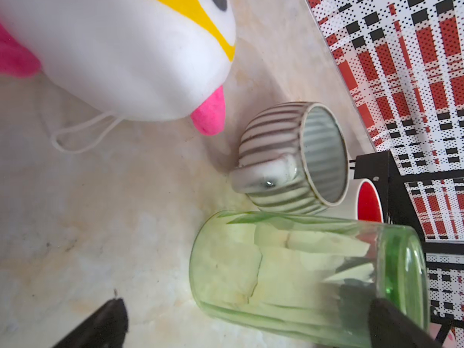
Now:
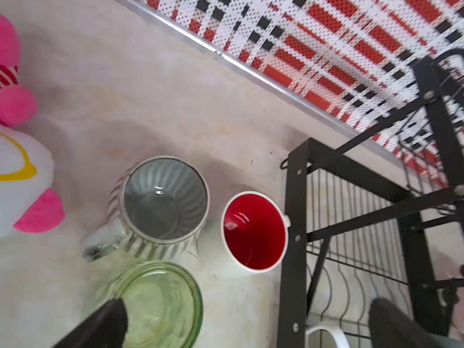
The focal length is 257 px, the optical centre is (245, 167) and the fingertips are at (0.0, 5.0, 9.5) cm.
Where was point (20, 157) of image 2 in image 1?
[234, 30]
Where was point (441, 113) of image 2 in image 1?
out of view
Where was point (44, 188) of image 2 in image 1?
[221, 83]
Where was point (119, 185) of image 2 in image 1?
[291, 118]
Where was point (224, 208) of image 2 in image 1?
[357, 191]
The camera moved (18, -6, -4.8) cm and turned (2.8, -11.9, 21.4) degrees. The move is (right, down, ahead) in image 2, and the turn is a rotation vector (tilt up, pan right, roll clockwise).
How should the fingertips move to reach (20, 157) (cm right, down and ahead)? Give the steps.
In image 1: (234, 30)
Lens distortion: small
Corrected for the turn = (234, 30) rotated by (-2.8, 11.9, -21.4) degrees = (240, 50)
Disparity in x = 240 - 20 = 220 px
Pixels from centre = 240 - 245 = -5 px
Depth = (focal length * move right - pixels from centre * move ahead) / disparity = (257 * 18 - (-5) * (-4.8)) / 220 = (4626 - 24) / 220 = 4602 / 220 = 20.9 cm
Right of the camera = (x - centre x) * depth / focal length = (20 - 245) * 20.9 / 257 = -18.3 cm
Down from the camera = (y - centre y) * depth / focal length = (157 - 167) * 20.9 / 257 = -0.8 cm
From the fingertips = (right, down, depth) - fingertips = (-18.3, -0.8, 20.9) - (0.0, 5.0, 9.5) = (-18.3, -5.8, 11.4) cm
Between the fingers? no
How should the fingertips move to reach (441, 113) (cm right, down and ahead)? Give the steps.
In image 1: out of view, so can't triangulate
Depth by eye: about 23.2 cm
Right of the camera: about 17.8 cm
Down from the camera: about -4.6 cm
From the fingertips = (right, down, depth) - fingertips = (17.8, -4.6, 23.2) - (0.0, 5.0, 9.5) = (17.8, -9.6, 13.7) cm
Between the fingers? no
